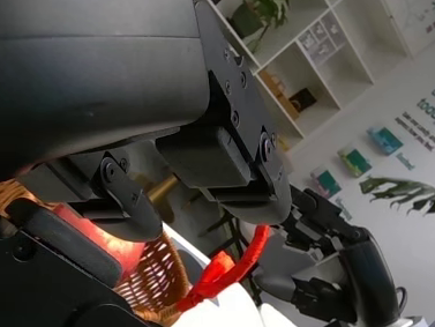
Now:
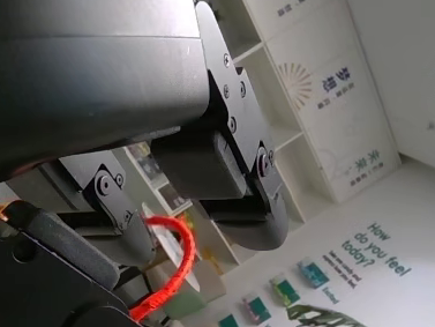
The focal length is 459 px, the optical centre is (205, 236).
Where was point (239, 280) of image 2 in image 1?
[305, 154]
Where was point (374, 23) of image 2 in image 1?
out of view
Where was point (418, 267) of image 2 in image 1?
out of view
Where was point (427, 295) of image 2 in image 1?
out of view
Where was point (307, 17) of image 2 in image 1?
out of view
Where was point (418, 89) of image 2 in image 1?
out of view
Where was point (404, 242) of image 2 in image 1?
out of view
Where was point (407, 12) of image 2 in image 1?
out of view
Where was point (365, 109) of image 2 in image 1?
out of view
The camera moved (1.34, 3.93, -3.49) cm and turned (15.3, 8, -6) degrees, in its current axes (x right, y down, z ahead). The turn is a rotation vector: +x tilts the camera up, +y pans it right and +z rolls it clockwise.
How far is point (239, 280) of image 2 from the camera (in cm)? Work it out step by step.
Same point in image 1: (305, 154)
Lens distortion: small
Corrected for the turn = (305, 154) rotated by (-15.3, -8, 6) degrees = (240, 285)
Shift in y = 285 - 280 = 5 px, too small to triangulate
Depth ≈ 414.3 cm
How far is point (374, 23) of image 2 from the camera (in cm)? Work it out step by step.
Same point in image 1: out of view, so can't triangulate
Depth ≈ 321.4 cm
